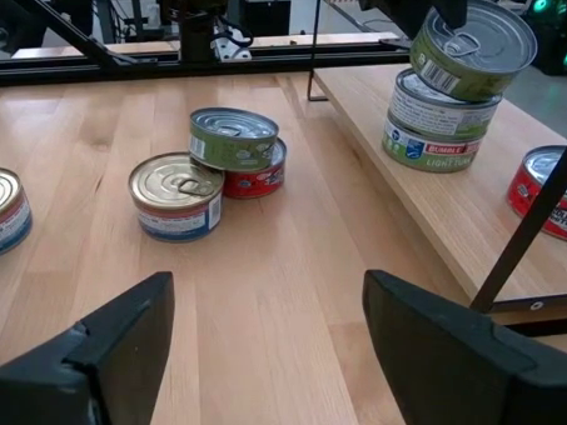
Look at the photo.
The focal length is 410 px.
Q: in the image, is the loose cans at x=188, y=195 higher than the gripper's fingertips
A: Yes.
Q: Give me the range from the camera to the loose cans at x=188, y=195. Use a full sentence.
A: The loose cans at x=188, y=195 are at a depth of 0.349 m.
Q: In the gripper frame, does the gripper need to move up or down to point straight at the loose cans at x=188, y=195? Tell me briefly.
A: The gripper should go down.
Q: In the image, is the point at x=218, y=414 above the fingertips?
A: No.
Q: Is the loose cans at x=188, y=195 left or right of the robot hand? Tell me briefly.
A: The loose cans at x=188, y=195 lie to the gripper's left.
